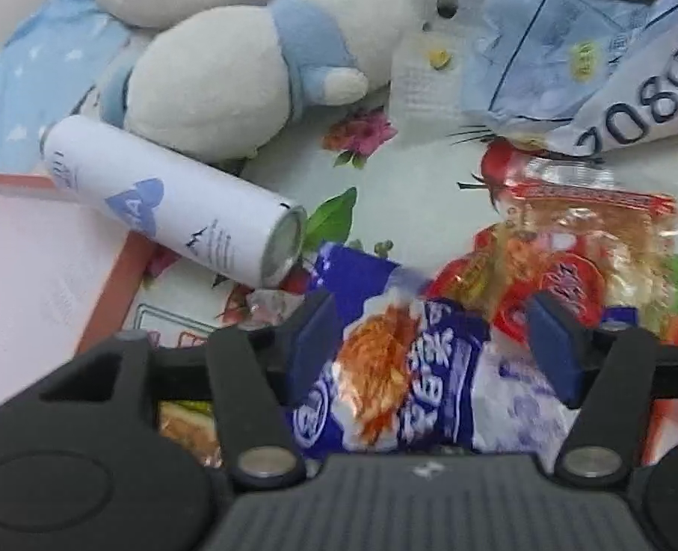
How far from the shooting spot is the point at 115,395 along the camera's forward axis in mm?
77

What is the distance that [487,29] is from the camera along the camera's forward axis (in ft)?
1.15

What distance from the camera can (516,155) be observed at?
32.9 centimetres

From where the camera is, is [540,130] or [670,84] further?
[540,130]

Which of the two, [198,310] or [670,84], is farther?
[198,310]

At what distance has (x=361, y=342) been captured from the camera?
0.27m

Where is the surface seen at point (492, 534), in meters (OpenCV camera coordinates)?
(0.014, 0.026, 0.049)

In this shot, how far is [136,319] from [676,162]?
1.227 feet

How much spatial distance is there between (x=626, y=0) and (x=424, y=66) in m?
0.17

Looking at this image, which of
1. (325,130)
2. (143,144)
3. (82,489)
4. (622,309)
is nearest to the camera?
(82,489)

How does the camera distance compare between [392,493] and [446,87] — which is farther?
[446,87]

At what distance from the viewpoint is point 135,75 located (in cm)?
36.7

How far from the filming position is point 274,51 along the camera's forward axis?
339 millimetres

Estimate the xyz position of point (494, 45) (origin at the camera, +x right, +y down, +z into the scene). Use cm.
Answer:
(10.5, -15.7, 34.8)

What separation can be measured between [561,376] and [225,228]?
0.24 meters

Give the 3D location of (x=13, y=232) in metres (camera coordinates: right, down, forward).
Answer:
(-0.322, -0.025, 0.479)

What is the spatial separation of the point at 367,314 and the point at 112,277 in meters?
0.19

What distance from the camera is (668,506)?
47mm

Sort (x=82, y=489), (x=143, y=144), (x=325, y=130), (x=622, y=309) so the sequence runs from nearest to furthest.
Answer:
1. (x=82, y=489)
2. (x=622, y=309)
3. (x=143, y=144)
4. (x=325, y=130)

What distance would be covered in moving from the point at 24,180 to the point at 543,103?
471mm

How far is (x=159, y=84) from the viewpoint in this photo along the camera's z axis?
13.58 inches

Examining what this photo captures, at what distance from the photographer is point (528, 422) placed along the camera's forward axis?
232 mm

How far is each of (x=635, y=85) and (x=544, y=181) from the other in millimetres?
79
